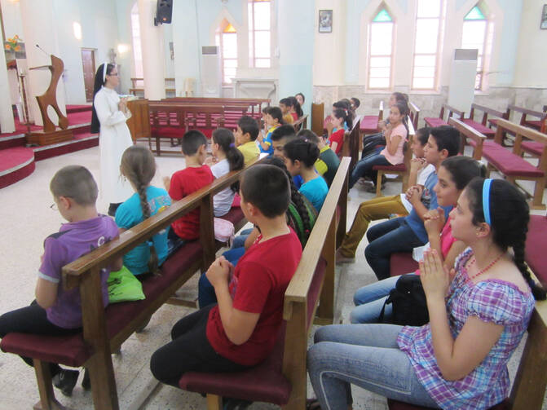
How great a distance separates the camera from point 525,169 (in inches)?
194

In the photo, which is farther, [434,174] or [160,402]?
[434,174]

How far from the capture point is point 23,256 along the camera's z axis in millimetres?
3812

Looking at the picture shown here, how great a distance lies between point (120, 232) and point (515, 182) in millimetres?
5321

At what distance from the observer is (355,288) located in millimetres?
3207

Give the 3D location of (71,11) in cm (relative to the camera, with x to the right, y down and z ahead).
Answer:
(-693, -662, 1530)

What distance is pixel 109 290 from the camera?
2090 mm

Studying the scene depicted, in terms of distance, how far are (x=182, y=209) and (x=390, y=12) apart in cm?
1154

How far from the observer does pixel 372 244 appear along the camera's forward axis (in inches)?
114

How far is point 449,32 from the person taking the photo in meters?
11.8

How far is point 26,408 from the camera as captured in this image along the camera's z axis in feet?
6.89

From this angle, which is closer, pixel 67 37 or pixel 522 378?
pixel 522 378

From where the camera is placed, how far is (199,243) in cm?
286

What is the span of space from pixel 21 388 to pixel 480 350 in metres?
2.14

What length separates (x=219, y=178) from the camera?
3031 millimetres

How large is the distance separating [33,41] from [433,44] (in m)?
9.80

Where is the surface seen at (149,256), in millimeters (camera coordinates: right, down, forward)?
(-669, 277, 2410)

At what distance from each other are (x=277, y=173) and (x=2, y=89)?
825 centimetres

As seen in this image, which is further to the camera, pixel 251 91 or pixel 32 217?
pixel 251 91

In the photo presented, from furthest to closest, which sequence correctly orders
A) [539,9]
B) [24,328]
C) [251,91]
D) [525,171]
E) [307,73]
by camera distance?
[251,91], [539,9], [307,73], [525,171], [24,328]

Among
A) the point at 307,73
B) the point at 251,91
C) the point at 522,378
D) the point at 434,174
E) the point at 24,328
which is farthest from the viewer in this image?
the point at 251,91

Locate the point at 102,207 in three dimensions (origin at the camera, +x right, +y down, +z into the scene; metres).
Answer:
(-2.01, 0.03, 5.25)

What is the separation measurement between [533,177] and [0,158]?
7.37 m
